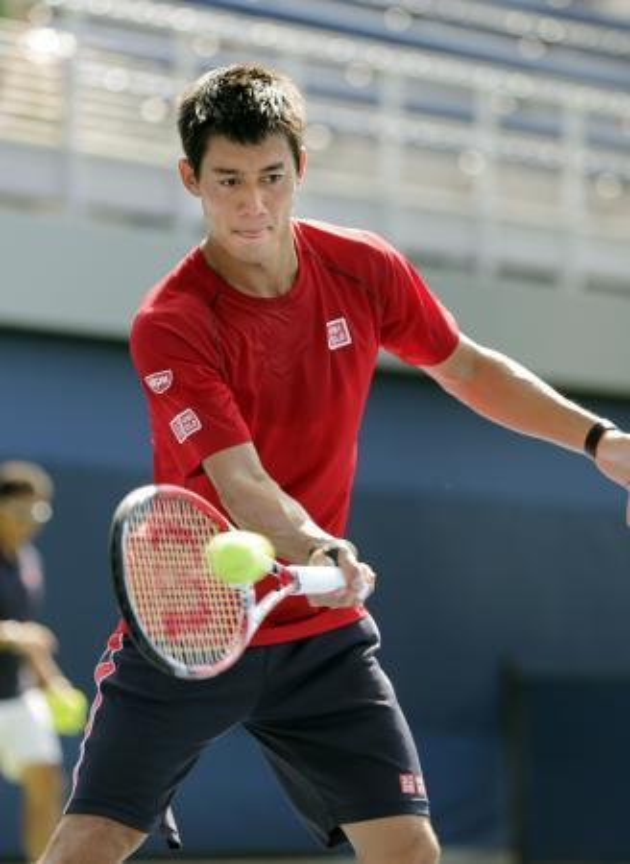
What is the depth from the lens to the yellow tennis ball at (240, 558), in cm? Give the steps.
Opposite edges: (205, 557), (275, 557)
Physical size across the view ≈ 11.7 cm
Apparent size = 275 − 205 = 70 px
Focal length ≈ 3880 px
Depth = focal length × physical size / apparent size = 3880 × 11.7 / 70 = 648.5 cm
